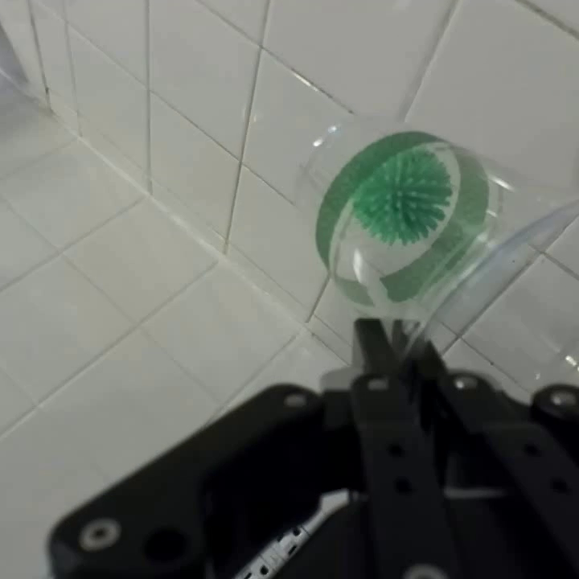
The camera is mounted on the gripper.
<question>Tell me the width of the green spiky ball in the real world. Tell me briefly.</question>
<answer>The green spiky ball: about 0.030 m.</answer>
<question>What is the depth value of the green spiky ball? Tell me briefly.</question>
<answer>0.174 m or so.</answer>
